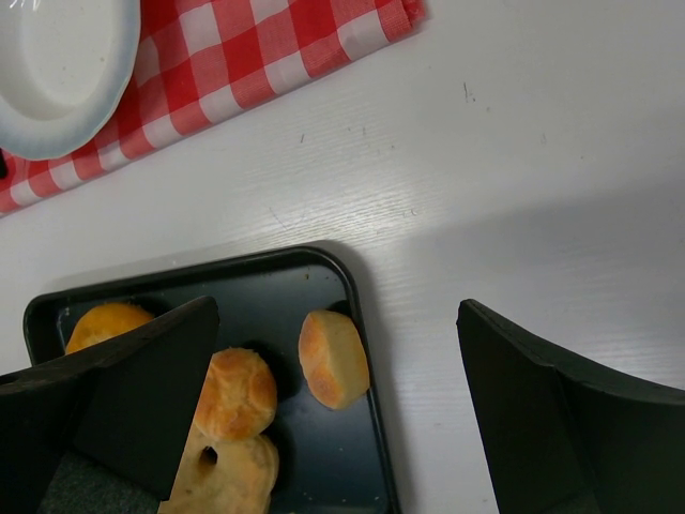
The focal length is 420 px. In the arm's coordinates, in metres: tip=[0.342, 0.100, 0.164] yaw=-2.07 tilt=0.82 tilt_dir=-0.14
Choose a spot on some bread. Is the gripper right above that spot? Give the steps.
Bread: at (334, 363)
Where the gripper would land: (421, 258)
Gap right in the picture ≈ -0.042 m
Gap up in the picture ≈ -0.061 m
Picture right, in the arm's axes = (cos(yaw), sin(yaw)) = (cos(-2.07), sin(-2.07)) = (-0.479, -0.878)
Picture up, in the arm's axes = (-sin(yaw), cos(yaw)) = (0.878, -0.479)
Move = gap right · picture right + gap up · picture up = -0.042 · (-0.479, -0.878) + (-0.061) · (0.878, -0.479) = (-0.033, 0.066) m
Goal = tip + move = (0.342, 0.100) + (-0.033, 0.066) = (0.309, 0.166) m
Length of the move = √((-0.033)² + 0.066²) = 0.074 m
Lined up (within 0.02 m)? 0.074 ≥ 0.02, so no
